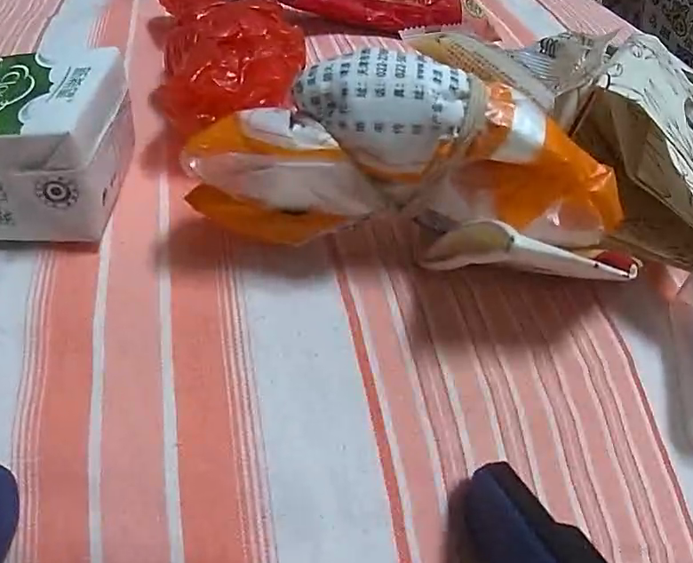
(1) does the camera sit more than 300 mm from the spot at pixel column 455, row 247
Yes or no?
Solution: No
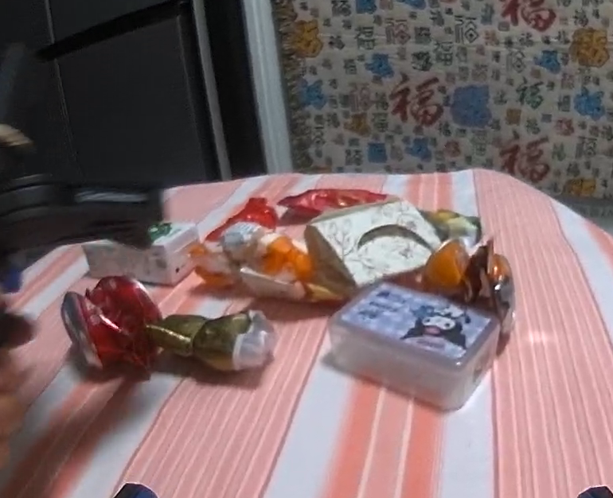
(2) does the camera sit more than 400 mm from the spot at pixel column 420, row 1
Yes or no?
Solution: Yes
